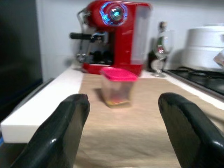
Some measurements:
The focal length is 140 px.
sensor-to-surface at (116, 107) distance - 29cm.
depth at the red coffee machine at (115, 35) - 53cm.
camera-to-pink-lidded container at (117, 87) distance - 27cm.
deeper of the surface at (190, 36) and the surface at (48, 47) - The surface at (48, 47).
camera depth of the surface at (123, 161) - 24cm.
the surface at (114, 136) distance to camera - 22cm.
